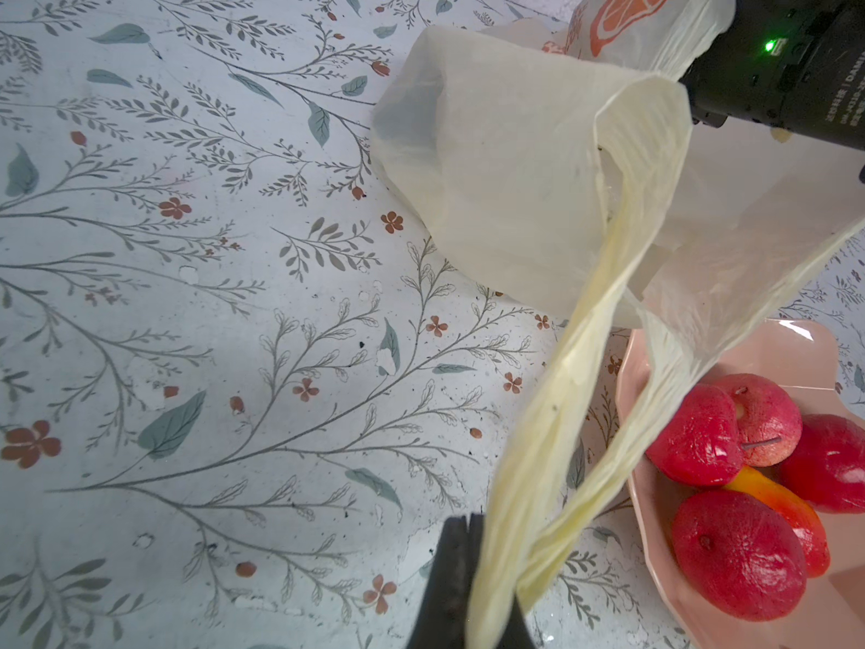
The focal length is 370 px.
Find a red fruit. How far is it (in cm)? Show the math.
Location: (738, 551)
Endpoints: (706, 599), (771, 510)
Span in the image = √((771 − 706)² + (599 − 510)²) = 110 px
True span ≈ 5.7 cm
Distance = focal length × true span / span in the image = 370 × 5.7 / 110 = 19.2 cm
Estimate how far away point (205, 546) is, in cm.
16.7
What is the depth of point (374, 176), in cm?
27.4
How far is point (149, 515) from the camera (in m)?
0.164
